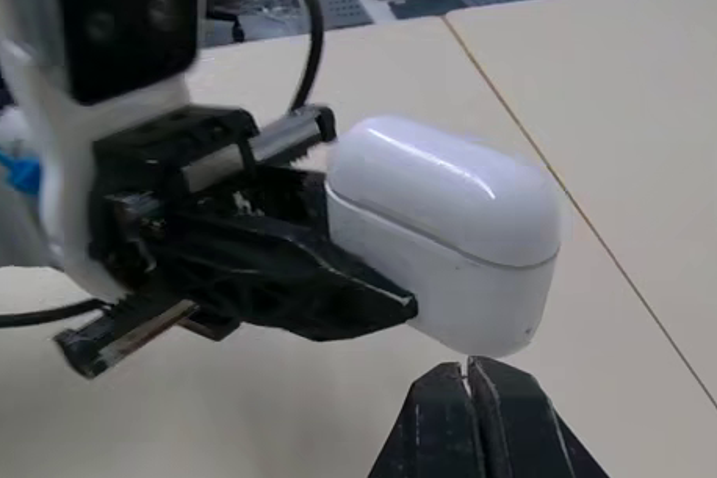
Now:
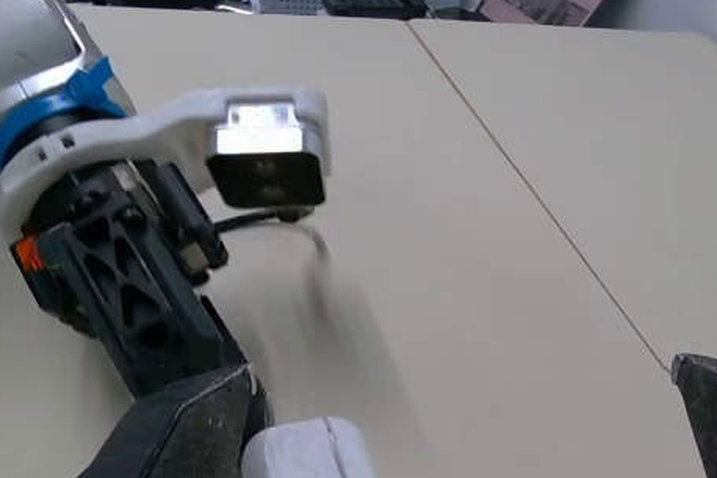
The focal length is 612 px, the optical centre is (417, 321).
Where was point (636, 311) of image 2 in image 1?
out of view
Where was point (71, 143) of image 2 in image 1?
moved
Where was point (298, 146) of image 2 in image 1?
moved
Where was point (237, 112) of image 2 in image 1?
moved
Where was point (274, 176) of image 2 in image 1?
moved
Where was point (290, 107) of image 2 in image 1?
moved
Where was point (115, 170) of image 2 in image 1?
moved
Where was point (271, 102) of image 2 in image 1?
moved
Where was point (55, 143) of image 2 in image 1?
moved
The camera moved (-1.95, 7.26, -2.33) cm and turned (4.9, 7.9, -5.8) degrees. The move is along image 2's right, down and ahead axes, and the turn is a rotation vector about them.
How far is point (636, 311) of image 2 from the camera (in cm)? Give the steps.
In image 1: out of view, so can't triangulate
Estimated depth ~ 34.5 cm
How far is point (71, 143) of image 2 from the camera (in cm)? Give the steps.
In image 1: it moved, so can't triangulate
Estimated depth ~ 19.8 cm
